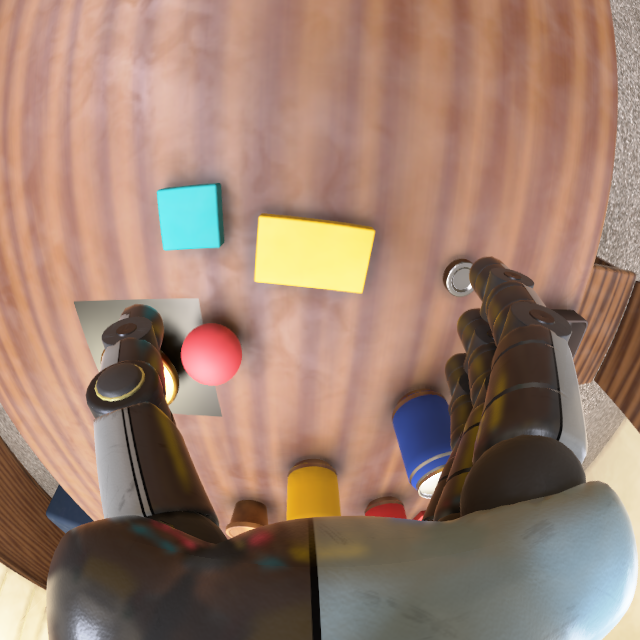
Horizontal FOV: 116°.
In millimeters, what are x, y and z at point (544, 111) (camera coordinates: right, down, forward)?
(203, -188, 189)

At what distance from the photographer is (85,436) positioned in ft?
1.197

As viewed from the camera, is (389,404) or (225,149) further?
(389,404)

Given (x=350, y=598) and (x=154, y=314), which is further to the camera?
(x=154, y=314)

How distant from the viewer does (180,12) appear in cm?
14.4

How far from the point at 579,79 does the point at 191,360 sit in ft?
1.484

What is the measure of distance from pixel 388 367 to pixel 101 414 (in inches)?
10.74

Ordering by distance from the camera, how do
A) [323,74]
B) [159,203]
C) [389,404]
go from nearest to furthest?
[323,74] < [159,203] < [389,404]

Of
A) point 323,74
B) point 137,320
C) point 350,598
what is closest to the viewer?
point 350,598

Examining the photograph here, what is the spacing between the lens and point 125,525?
0.035 meters

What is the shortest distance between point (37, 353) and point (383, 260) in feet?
1.409

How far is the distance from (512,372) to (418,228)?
0.205 m

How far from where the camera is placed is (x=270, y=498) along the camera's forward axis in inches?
17.16

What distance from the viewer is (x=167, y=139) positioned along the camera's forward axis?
0.652ft

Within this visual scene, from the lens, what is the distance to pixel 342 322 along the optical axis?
28.6 cm

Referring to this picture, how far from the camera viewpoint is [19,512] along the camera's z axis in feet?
5.138

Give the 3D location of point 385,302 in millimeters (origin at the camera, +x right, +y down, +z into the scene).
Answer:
(59, -16, 278)

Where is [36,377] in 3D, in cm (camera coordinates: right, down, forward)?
(-39.6, 8.0, 30.8)

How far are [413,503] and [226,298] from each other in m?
0.467

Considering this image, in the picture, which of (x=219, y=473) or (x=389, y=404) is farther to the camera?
(x=219, y=473)

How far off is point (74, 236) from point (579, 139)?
19.60 inches

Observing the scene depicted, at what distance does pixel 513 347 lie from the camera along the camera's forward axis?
75 millimetres

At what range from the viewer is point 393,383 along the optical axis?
32.5 cm
